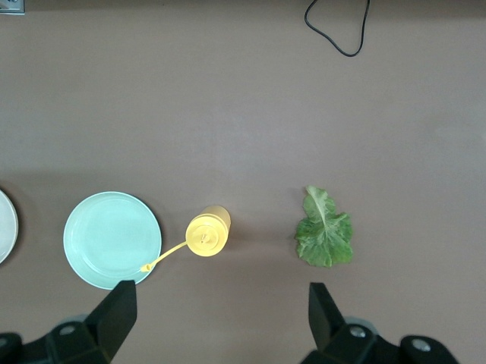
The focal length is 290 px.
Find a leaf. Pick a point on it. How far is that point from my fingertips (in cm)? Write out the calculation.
Where the fingertips would meet: at (225, 290), depth ≈ 16.4 cm
Leaf: at (324, 233), depth ≈ 58.6 cm
Ahead = object depth - fingertip depth = 58.6 - 16.4 = 42.2 cm
Right of the fingertips ≈ 17.0 cm
Down from the fingertips ≈ 4.0 cm
Total distance = √(ahead² + right² + down²) = √(42.2² + 17.0² + 4.0²) = 45.7 cm
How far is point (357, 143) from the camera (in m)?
0.599
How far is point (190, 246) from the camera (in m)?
0.435
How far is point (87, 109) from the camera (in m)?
0.605
